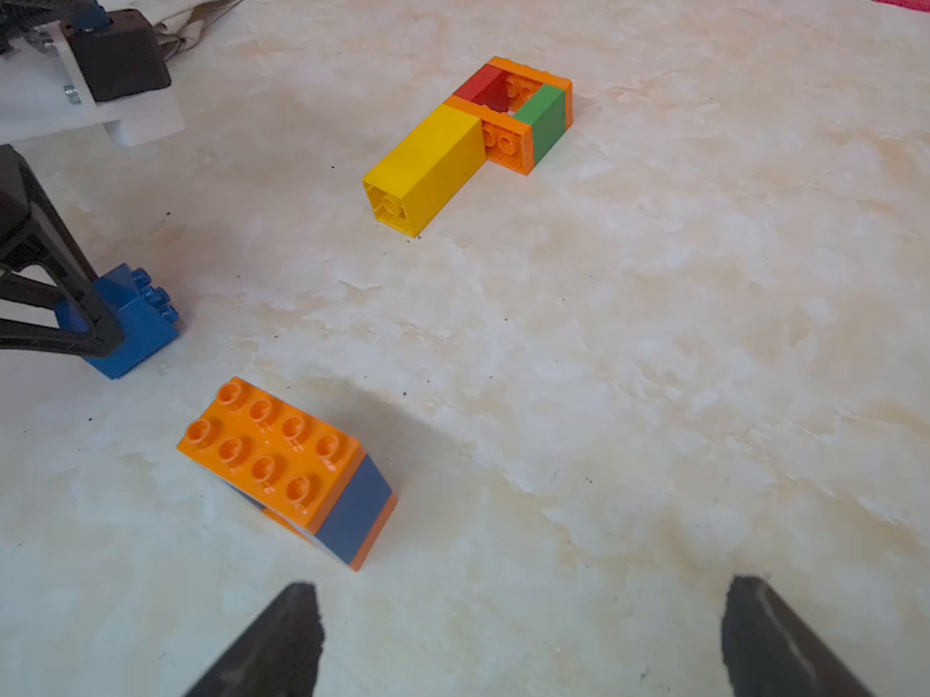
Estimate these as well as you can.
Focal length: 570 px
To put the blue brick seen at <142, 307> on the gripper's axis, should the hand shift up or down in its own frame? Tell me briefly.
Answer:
Move down.
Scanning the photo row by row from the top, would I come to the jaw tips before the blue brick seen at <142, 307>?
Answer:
No.
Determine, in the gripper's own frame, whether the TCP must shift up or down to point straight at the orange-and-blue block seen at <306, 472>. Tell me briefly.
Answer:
Shift down.
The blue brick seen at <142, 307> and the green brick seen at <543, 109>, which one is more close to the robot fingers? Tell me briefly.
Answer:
The blue brick — that one's closer.
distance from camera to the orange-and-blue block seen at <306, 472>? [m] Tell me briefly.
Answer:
It's 0.202m away.
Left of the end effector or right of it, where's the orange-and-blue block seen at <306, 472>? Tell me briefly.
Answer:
Confirmed: left.
